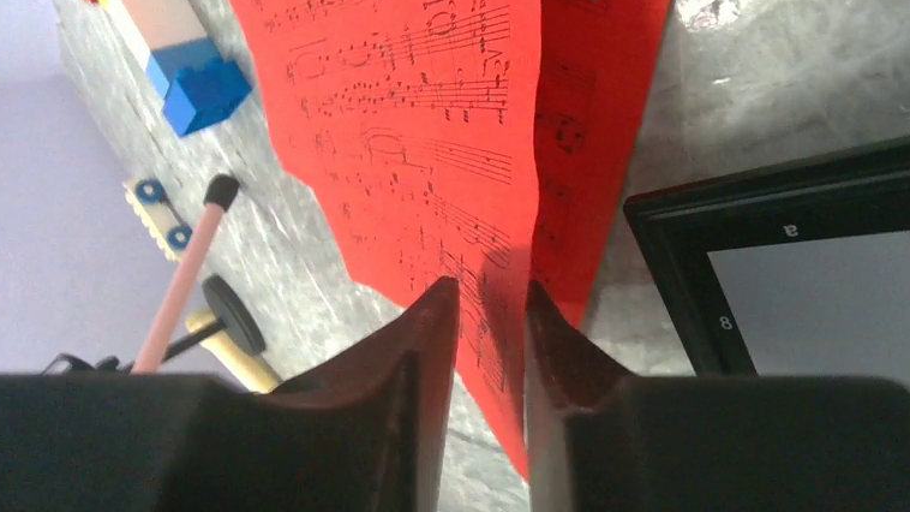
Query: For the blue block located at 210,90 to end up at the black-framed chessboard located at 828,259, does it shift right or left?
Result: right
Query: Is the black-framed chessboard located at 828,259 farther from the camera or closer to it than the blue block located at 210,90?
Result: closer
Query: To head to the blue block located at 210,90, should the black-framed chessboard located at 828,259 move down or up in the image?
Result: up
